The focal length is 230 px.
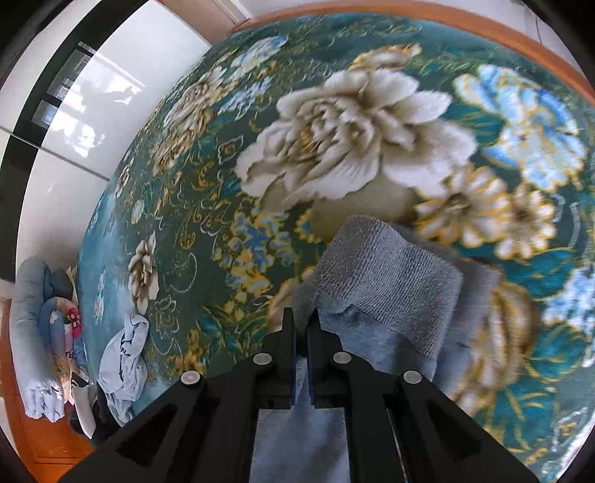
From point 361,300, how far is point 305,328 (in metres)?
0.038

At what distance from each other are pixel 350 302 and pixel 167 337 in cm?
30.8

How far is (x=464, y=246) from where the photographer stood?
149 mm

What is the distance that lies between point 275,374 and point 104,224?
3.130 feet

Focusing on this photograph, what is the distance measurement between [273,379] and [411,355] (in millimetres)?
99

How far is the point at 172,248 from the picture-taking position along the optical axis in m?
0.332

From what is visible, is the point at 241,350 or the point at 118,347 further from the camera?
the point at 118,347

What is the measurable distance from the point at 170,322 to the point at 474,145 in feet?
1.460

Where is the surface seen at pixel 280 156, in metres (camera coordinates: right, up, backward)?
(-0.020, 0.122, -0.264)

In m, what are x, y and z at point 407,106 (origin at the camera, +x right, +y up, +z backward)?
(0.124, 0.166, -0.195)

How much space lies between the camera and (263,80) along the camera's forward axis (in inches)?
13.37

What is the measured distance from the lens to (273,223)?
243 millimetres

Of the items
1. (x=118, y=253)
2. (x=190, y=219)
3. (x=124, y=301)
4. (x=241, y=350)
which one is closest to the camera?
(x=241, y=350)

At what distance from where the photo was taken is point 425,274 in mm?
127

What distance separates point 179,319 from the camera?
0.947 feet

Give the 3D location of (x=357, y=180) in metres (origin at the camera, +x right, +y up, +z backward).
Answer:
(0.059, 0.072, -0.208)

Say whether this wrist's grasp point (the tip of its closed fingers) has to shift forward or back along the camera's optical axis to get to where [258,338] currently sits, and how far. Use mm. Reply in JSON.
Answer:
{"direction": "forward", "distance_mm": 90}

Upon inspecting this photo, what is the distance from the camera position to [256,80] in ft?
1.157

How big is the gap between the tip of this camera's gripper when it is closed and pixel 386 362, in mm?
68

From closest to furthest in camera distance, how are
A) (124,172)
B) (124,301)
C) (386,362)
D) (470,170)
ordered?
(386,362) → (470,170) → (124,301) → (124,172)

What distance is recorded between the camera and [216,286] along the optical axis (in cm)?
26.4

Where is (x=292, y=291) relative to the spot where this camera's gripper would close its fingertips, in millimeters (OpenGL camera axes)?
(-4, 2, -84)

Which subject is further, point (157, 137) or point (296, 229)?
point (157, 137)

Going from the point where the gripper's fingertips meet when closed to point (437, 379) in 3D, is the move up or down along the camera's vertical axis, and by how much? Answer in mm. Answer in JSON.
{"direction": "down", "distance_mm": 59}

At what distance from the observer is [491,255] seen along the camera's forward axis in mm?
135

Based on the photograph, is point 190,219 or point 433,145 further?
point 190,219

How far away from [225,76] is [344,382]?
66.0 cm
